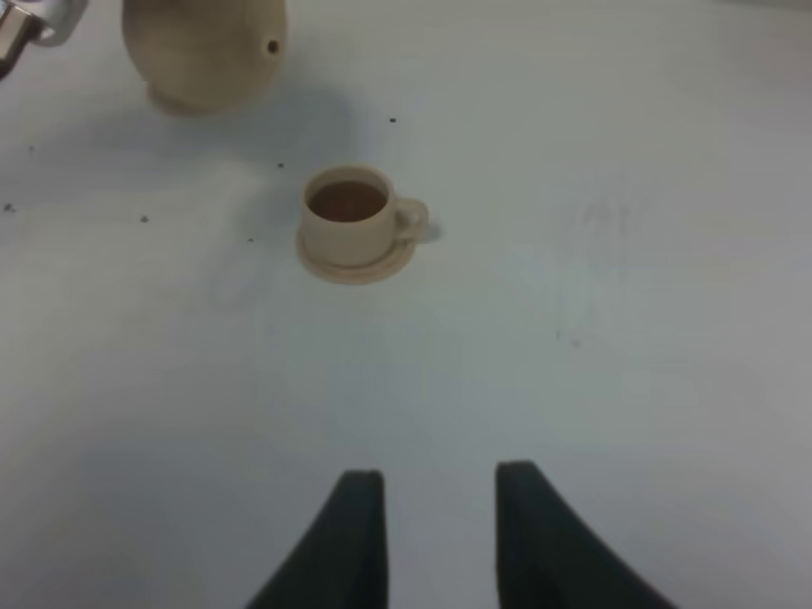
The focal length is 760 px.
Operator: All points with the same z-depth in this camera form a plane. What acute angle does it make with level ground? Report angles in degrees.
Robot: 40 degrees.
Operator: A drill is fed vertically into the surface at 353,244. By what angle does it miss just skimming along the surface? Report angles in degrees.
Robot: 4 degrees.
